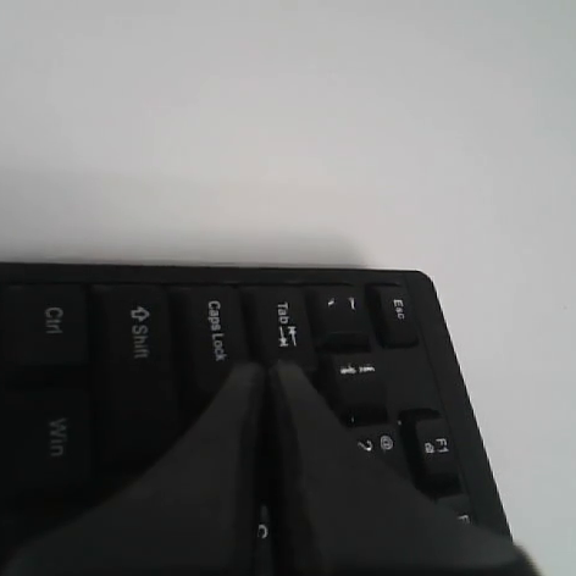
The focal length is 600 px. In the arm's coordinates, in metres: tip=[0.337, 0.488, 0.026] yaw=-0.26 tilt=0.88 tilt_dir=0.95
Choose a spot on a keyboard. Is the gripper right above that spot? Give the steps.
Keyboard: pixel (51, 320)
Spot straight below the gripper: (201, 460)
Error right in the picture ≈ -0.043 m
Error up in the picture ≈ 0.024 m
Picture right, in the arm's axes = (cos(yaw), sin(yaw)) = (cos(-0.26), sin(-0.26)) = (0.966, -0.257)
Picture up, in the arm's axes = (-sin(yaw), cos(yaw)) = (0.257, 0.966)
Move = error right × picture right + error up × picture up = -0.043 × (0.966, -0.257) + 0.024 × (0.257, 0.966) = (-0.035, 0.034) m
New position = tip + move = (0.337, 0.488) + (-0.035, 0.034) = (0.302, 0.522) m
Distance to move = √((-0.035)² + 0.034²) = 0.049 m
Lined up (within 0.02 m)? 0.049 ≥ 0.02, so no
